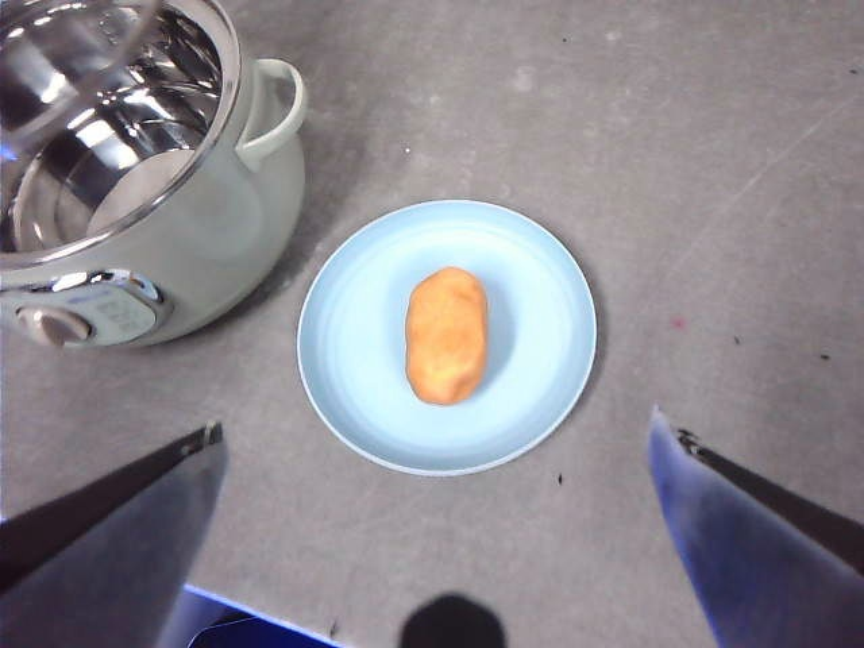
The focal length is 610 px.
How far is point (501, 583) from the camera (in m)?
0.361
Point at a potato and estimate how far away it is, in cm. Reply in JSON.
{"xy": [448, 335], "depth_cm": 36.5}
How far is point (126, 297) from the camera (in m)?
0.360
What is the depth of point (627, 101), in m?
0.491
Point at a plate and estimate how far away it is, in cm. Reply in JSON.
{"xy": [540, 284], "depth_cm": 42.6}
